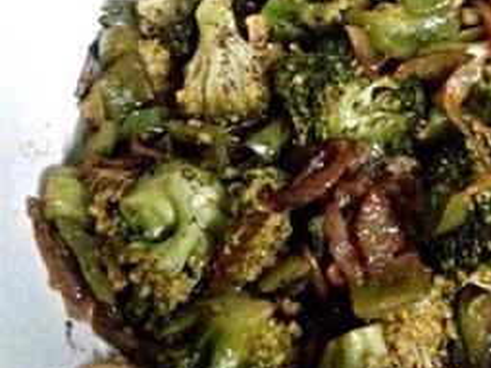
Depth reading at the broccoli floret near (380, 365)?
[1] 23.4 inches [2] 11.9 inches
1
Give me the range from the camera to the broccoli capsicum stir fry.
[1] 2.8 inches [2] 24.1 inches [3] 5.8 inches [4] 11.8 inches
2
If I'm looking through this camera, how far away is the green capsicum piece near (405, 29)?
[1] 25.1 inches [2] 17.0 inches
1
please estimate depth for pixel (470, 257)
[1] 23.7 inches [2] 68.6 inches [3] 40.3 inches [4] 13.9 inches
1
Distance of pixel (8, 210) from the lens?
[1] 40.0 inches [2] 24.2 inches [3] 66.2 inches [4] 109.6 inches
2
If I'm looking through this camera, how far away is pixel (463, 234)?
[1] 3.2 inches [2] 12.2 inches [3] 6.2 inches [4] 23.7 inches
4
How much distance lies between pixel (470, 257) and the broccoli floret near (380, 365), point to point?
[1] 0.4 inches [2] 1.5 inches [3] 0.8 inches [4] 0.2 inches
2
